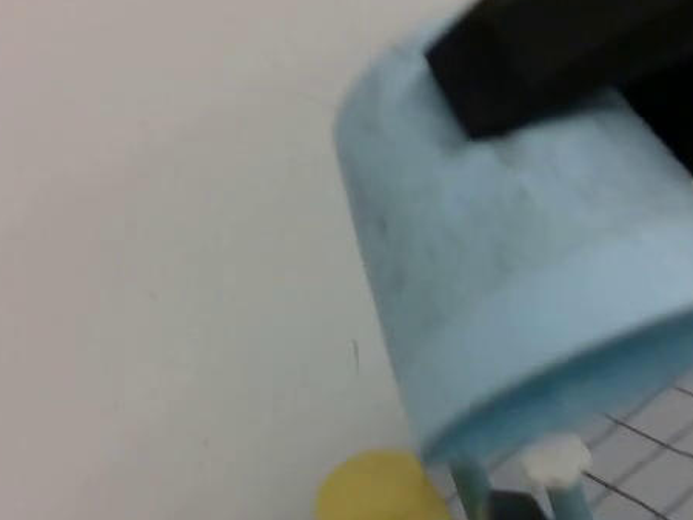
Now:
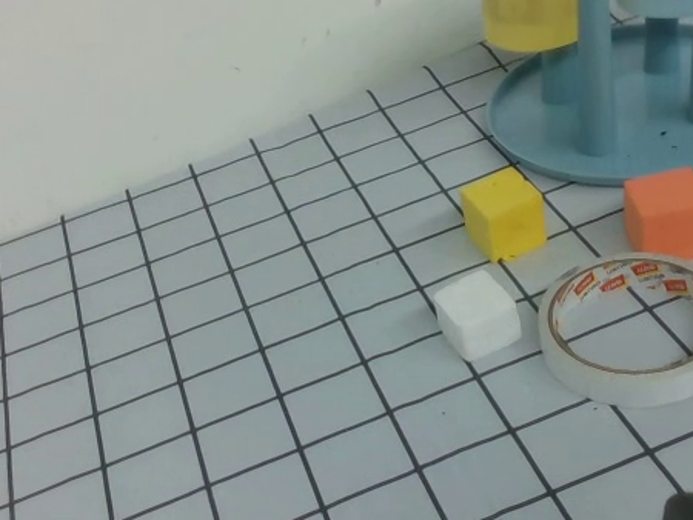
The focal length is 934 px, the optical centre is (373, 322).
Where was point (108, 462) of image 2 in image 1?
out of view
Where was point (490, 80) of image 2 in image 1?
out of view
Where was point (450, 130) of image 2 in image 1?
out of view
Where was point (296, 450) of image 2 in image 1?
out of view
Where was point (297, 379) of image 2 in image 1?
out of view
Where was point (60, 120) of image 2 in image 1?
out of view
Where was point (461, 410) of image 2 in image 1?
out of view
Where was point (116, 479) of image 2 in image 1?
out of view
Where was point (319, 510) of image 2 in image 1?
out of view
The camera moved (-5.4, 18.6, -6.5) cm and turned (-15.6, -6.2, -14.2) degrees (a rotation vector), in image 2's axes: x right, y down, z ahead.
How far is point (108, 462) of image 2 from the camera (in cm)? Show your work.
Match in image 1: out of view, so can't triangulate
Estimated depth ~ 48.7 cm
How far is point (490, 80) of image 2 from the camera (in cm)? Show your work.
Match in image 1: out of view, so can't triangulate
Estimated depth ~ 69.9 cm
